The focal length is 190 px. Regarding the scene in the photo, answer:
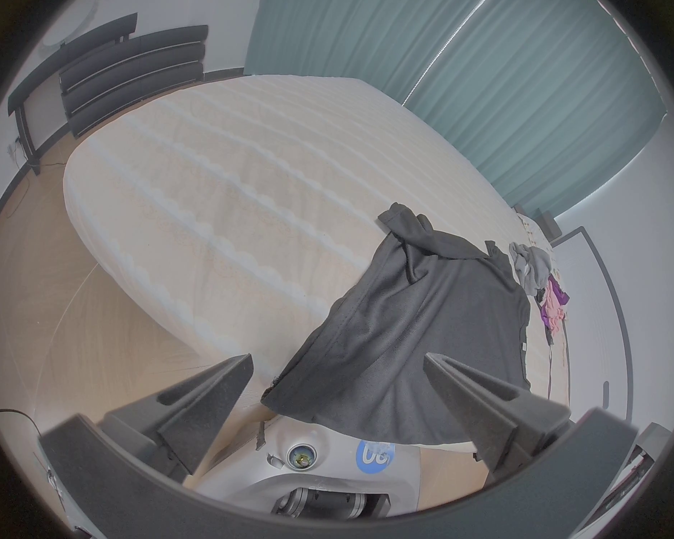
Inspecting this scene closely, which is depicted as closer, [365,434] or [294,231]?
[365,434]

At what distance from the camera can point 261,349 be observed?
0.15m

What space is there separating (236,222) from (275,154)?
145mm

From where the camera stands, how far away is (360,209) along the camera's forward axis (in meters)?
0.28

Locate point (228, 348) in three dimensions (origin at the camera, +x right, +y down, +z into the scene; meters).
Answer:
(-0.098, 0.071, 0.147)

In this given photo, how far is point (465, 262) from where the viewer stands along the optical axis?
34.2 centimetres

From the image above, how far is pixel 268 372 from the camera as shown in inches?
5.99

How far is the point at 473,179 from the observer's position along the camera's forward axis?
751 mm

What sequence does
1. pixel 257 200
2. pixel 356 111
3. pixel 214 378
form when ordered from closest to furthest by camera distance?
pixel 214 378
pixel 257 200
pixel 356 111

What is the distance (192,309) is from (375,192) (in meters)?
0.31

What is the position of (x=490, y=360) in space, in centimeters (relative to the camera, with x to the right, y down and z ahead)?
(27.9, 16.7, 25.9)

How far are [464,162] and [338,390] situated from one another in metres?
1.25

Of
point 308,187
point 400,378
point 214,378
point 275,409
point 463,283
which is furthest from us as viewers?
point 463,283

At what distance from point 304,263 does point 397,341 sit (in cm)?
13.9

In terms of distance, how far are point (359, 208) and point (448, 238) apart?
0.20 m

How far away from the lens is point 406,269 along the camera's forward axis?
10.28 inches

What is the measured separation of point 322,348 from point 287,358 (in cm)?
3.4

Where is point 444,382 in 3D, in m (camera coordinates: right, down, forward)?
(0.050, 0.053, 0.071)

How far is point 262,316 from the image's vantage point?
166 mm

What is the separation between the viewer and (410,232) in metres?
0.26

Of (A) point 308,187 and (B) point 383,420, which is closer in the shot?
(B) point 383,420

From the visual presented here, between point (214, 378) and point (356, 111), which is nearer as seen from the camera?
point (214, 378)

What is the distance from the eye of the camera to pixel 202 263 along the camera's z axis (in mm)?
158
